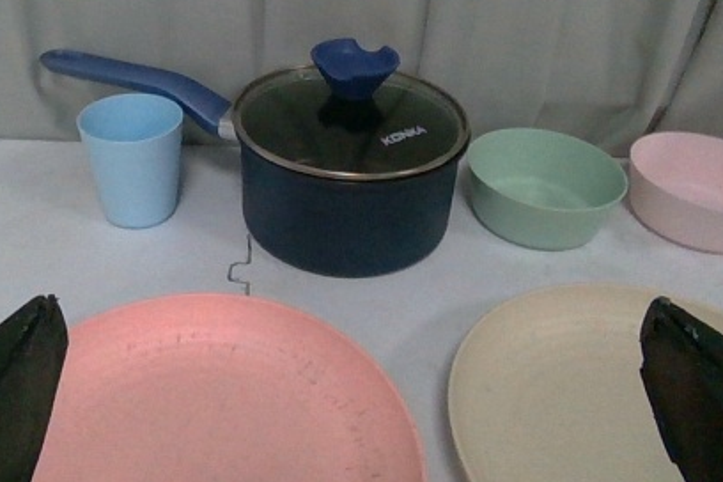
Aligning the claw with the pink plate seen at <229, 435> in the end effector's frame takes 0.033 metres left and 0.257 metres down.
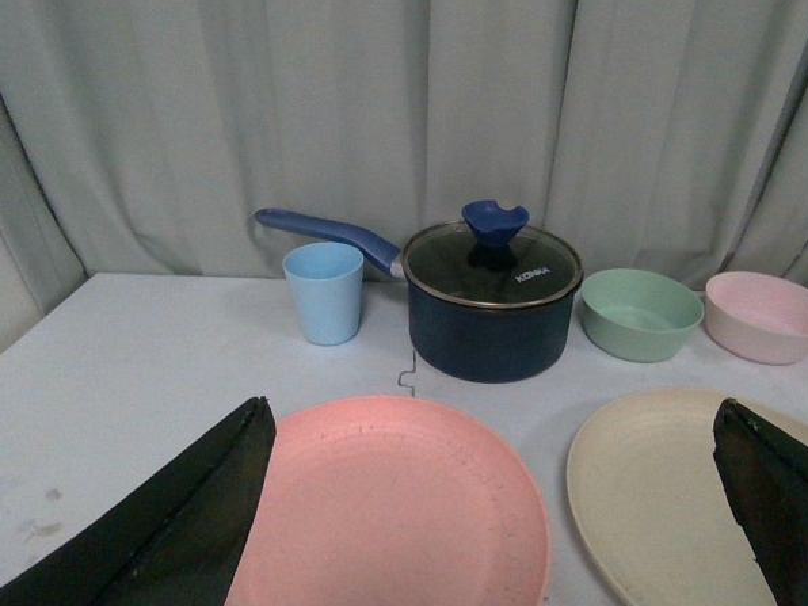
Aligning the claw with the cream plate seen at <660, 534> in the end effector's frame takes 0.146 metres right and 0.257 metres down.
